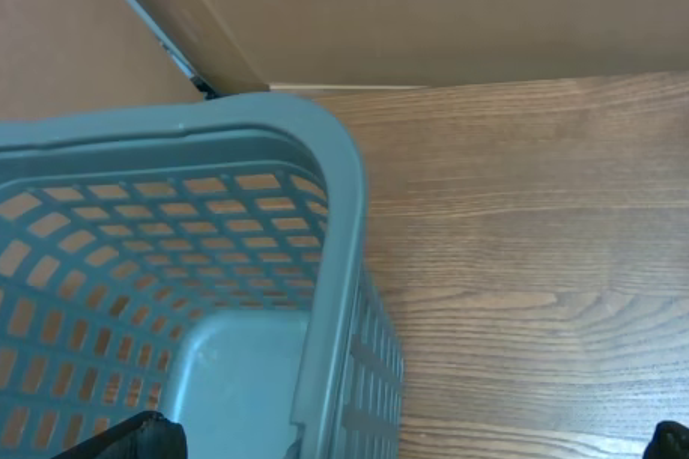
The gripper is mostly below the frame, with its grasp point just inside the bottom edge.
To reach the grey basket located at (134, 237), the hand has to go left.
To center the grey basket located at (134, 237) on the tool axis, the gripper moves 20.3 cm to the left and 6.5 cm down.
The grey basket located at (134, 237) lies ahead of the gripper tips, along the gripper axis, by 26.3 cm.
